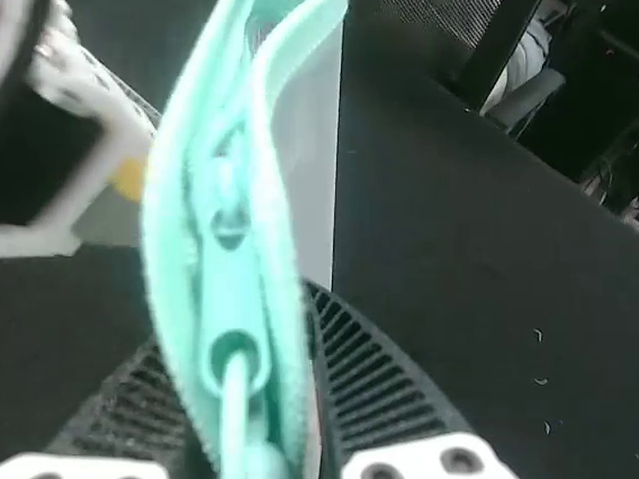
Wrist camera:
### Find out if the spot at (446, 123) is farther than 20 centimeters from the camera
Answer yes or no.
yes

### How far away from the viewer does the spot at (403, 162) sit? Use cm.
The spot at (403, 162) sits 39.4 centimeters from the camera.

### In this picture, how far from the camera is the spot at (65, 306)? Use cm.
Measured from the camera, the spot at (65, 306) is 26.4 centimeters away.

### From where the camera sits, does the spot at (392, 270) lie nearer than the spot at (126, 133)? Answer yes or no.
no

### The spot at (407, 207) — depth? Use cm.
The camera is separated from the spot at (407, 207) by 36.8 centimeters.

### If I'm looking through this camera, how far away is the spot at (287, 417)? Use cm.
From the viewpoint of this photo, the spot at (287, 417) is 9.5 centimeters away.

### What's the distance between the spot at (392, 270) and the spot at (126, 133)? Use cm.
The spot at (126, 133) lies at a distance from the spot at (392, 270) of about 24.5 centimeters.

